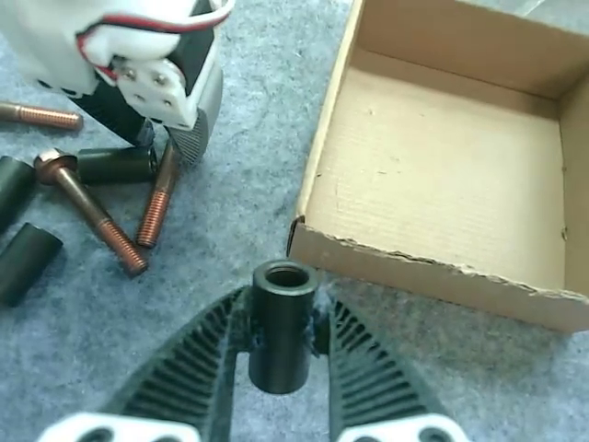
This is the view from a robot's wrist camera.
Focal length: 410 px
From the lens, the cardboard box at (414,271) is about 6.9 inches away.
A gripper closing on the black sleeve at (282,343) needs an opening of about 0.7 inches.
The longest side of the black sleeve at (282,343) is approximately 1.5 inches.
